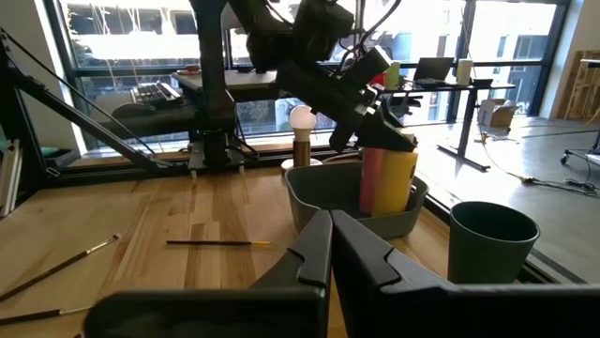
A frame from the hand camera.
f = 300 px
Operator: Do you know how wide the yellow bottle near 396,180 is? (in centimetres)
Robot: 7.8 cm.
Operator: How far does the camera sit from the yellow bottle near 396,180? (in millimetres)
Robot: 430 mm.
